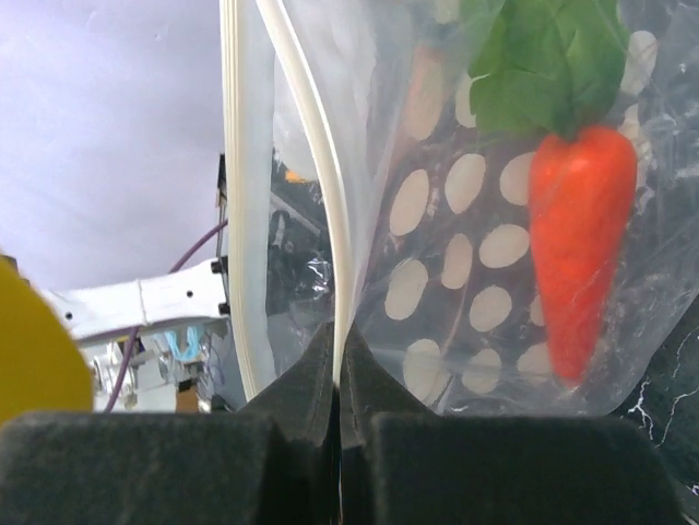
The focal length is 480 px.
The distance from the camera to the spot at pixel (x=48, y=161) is 650 millimeters.
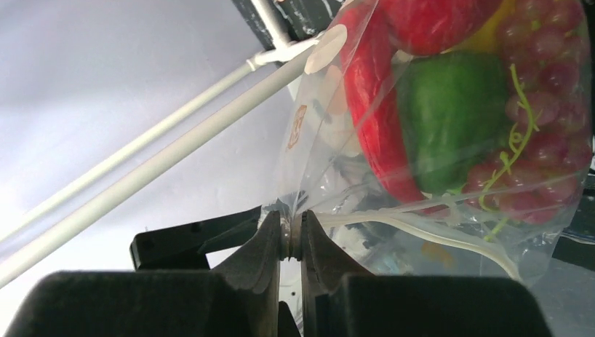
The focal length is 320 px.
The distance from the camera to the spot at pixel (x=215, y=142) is 794 millimeters.
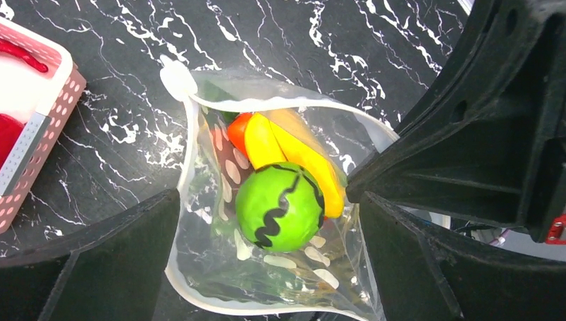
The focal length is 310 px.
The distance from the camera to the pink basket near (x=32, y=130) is 266 millimeters.
